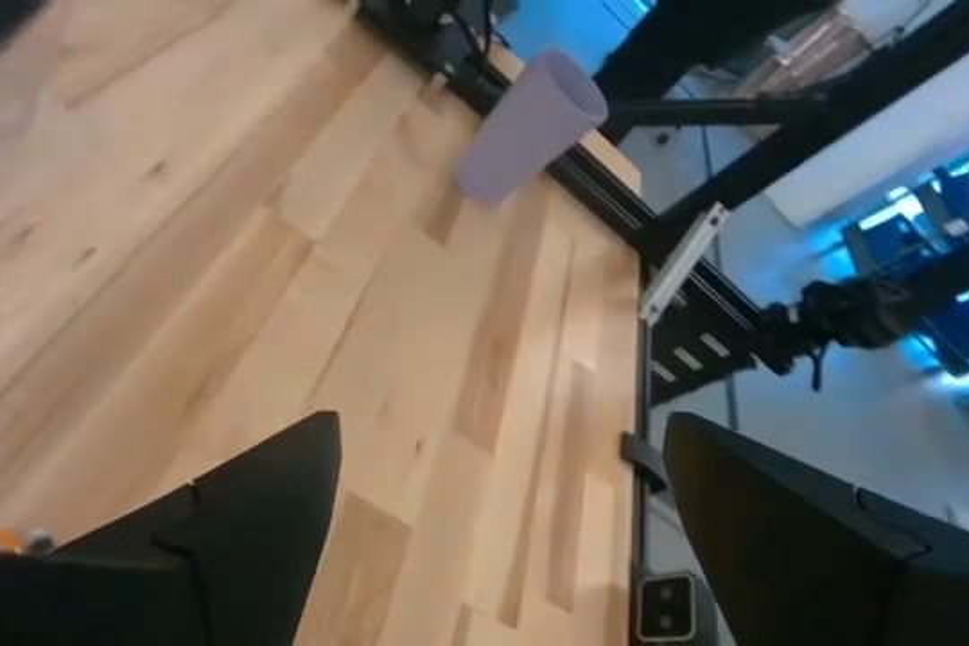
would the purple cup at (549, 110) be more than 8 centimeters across no
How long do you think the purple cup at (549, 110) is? Approximately 14 centimeters.
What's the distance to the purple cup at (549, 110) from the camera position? 46 centimeters, roughly.
